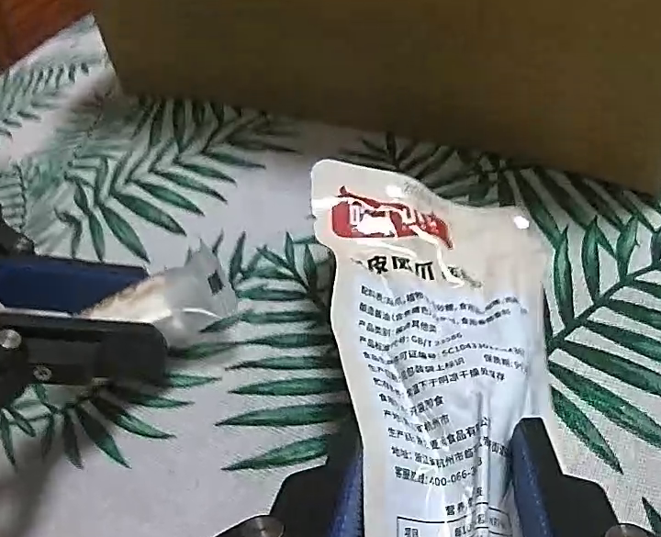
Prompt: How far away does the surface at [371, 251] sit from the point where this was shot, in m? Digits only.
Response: 0.146

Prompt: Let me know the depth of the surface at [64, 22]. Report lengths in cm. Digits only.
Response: 79.7

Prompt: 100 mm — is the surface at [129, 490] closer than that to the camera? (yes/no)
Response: No.

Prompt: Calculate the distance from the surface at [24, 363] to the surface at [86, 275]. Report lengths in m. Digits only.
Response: 0.042

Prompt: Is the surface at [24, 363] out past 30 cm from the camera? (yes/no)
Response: No.

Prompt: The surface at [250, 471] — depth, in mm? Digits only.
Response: 153

